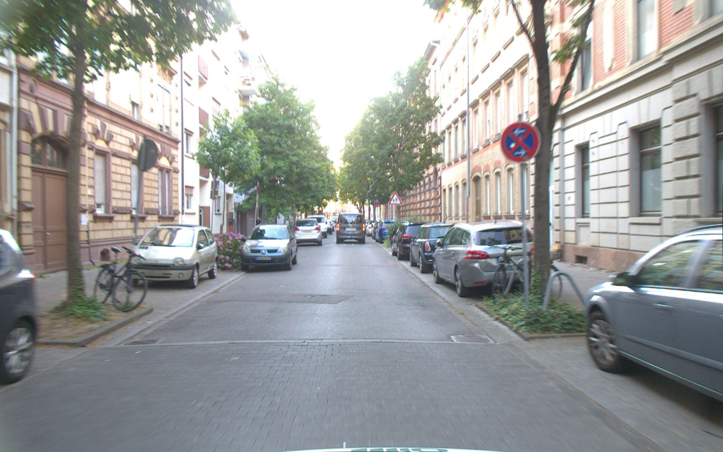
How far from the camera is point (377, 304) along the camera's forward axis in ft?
38.5

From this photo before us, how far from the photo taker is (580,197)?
18.2 metres

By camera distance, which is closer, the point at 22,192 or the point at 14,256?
the point at 14,256

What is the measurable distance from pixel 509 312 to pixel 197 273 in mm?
8270

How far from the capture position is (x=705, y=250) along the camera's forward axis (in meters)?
4.74

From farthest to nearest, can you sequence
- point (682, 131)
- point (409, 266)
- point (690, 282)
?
point (409, 266) > point (682, 131) > point (690, 282)

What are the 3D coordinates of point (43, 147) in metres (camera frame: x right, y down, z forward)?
(-9.45, -2.07, 17.77)

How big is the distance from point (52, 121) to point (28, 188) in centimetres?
221

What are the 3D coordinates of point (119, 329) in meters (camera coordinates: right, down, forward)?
(-3.79, 1.56, 9.31)

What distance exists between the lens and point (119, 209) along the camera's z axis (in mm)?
21466

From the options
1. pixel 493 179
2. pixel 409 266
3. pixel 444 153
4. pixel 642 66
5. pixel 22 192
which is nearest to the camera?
pixel 642 66

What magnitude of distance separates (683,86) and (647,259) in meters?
7.92

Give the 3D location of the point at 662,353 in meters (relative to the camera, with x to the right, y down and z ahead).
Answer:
(2.52, 1.06, 5.18)

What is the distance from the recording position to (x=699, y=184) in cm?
1157

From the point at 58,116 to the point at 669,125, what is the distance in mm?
15340

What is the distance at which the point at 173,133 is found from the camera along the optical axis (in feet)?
93.6

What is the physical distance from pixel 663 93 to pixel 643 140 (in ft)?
5.61

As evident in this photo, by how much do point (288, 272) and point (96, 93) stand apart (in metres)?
8.61

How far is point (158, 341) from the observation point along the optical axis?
8350 millimetres

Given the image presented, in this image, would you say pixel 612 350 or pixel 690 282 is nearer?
pixel 690 282

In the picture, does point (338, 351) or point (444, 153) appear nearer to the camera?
point (338, 351)

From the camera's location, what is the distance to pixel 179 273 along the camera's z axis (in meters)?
14.3

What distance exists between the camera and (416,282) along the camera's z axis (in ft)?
51.7
